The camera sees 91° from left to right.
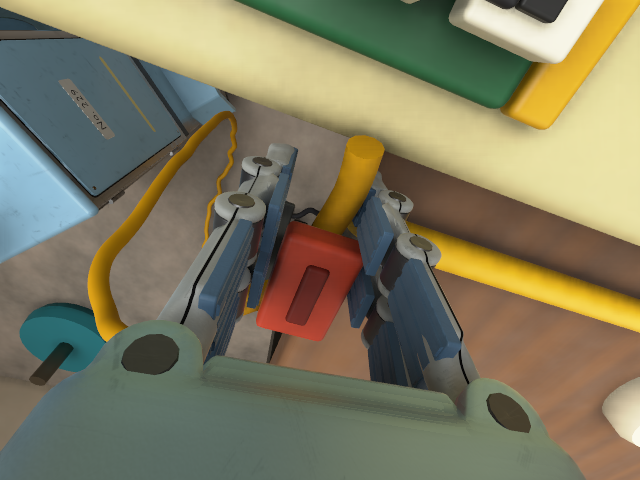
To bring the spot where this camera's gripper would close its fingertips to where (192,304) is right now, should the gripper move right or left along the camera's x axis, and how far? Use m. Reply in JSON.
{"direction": "left", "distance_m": 0.024}

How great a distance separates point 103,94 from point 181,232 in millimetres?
681

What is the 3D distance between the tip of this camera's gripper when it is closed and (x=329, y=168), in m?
0.866

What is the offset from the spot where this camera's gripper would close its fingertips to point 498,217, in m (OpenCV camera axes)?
(0.111, -0.004, 0.046)

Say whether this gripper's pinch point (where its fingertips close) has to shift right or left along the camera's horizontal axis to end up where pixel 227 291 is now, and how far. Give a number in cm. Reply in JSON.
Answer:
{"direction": "left", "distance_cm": 1.8}

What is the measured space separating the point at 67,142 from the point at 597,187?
52.1 cm

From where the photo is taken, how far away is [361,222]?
0.133 metres

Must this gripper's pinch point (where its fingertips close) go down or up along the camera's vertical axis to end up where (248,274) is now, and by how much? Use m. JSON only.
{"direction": "down", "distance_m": 0.022}

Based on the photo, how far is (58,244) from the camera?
1.159 m

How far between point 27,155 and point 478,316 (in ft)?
1.604

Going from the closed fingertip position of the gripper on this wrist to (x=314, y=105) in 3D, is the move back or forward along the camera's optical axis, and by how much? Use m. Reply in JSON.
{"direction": "back", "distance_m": 0.033}

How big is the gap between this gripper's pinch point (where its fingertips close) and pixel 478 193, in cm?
10.3

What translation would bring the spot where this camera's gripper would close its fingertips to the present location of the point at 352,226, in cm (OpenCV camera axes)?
(2.0, 0.3, 2.6)

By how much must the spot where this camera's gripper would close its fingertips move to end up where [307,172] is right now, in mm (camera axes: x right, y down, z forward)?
(-37, -202, 847)

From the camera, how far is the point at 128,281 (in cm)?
125.0

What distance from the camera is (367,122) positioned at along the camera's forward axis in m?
0.119

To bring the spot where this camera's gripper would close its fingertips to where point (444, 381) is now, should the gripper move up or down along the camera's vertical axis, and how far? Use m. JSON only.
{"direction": "down", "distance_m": 0.041}

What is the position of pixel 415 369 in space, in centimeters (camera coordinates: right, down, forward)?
(2.4, 3.2, 7.9)

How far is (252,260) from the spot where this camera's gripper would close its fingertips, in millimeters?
54

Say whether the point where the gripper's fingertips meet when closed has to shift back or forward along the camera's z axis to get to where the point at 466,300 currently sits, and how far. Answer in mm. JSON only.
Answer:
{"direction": "forward", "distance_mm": 83}
